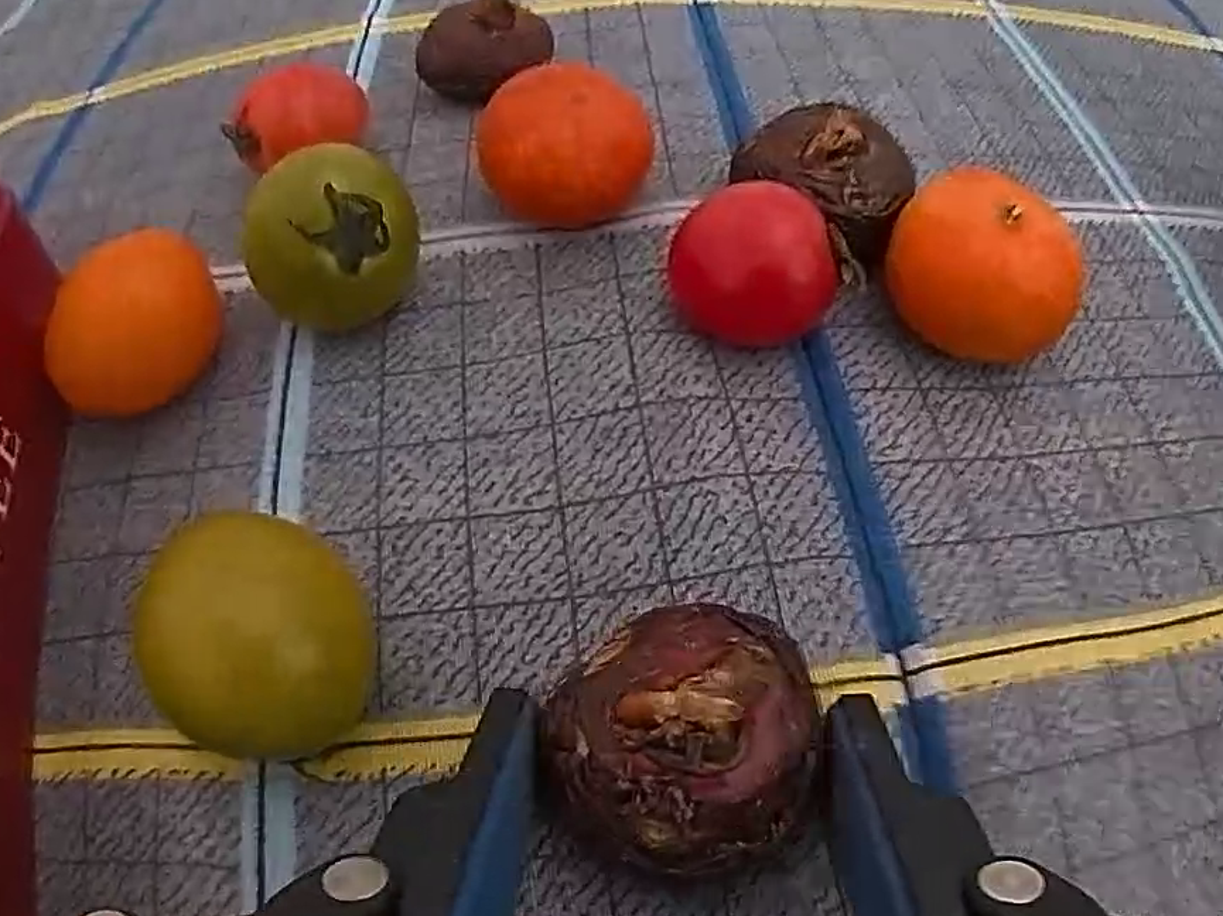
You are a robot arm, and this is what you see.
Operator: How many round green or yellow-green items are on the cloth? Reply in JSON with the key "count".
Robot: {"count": 2}
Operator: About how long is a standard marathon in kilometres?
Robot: About 42 kilometres
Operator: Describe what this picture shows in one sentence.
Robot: A gripper with dark jaws is at a round, dark brown object on a grey checked cloth, with orange, red, green and brown round produce spread around and a red object at the left edge.
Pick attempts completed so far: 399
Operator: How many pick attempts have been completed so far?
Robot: 399 pick attempts
Operator: Not the length, the width: how wide is the red fruit located at 754,263? Answer in a sentence.
Robot: The red fruit located at 754,263 has a width of 3.2 cm.
Operator: Ignore everything else; how wide is the wrinkled dark purple fruit located at 683,776? Answer in a sentence.
Robot: The width across the wrinkled dark purple fruit located at 683,776 works out to 3.7 cm.
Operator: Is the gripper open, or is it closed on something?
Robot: The gripper is closed around a round, dark brownish-purple object.
